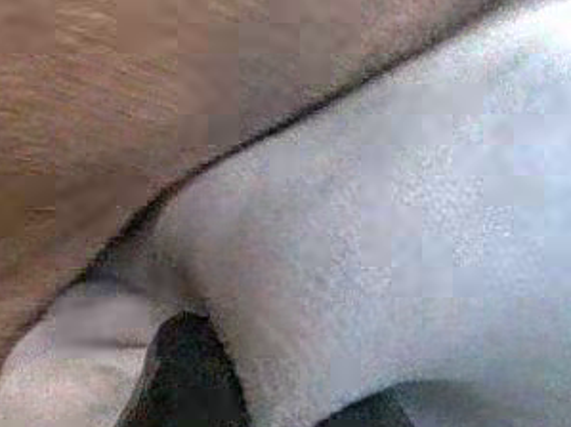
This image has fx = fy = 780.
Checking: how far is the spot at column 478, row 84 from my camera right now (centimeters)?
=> 9.3 cm
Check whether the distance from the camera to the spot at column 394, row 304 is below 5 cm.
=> no
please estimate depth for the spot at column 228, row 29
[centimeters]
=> 7.4 cm
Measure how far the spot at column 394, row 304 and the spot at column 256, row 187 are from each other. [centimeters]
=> 2.1 cm
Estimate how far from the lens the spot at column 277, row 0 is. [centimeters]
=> 7.5 cm
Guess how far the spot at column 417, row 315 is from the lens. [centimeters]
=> 7.8 cm
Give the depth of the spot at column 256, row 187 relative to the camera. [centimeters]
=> 8.8 cm
